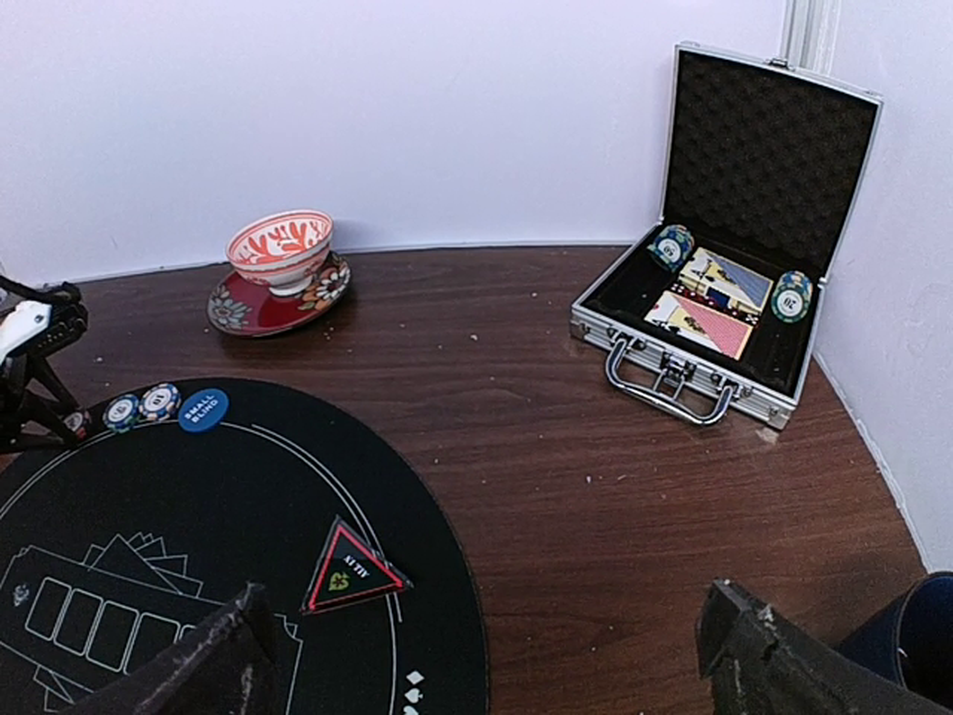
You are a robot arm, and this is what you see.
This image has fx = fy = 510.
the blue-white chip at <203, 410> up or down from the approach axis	down
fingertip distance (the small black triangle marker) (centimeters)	21.7
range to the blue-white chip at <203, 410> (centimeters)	38.0
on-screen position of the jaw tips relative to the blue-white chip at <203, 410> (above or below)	below
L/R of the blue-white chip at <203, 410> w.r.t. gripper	left
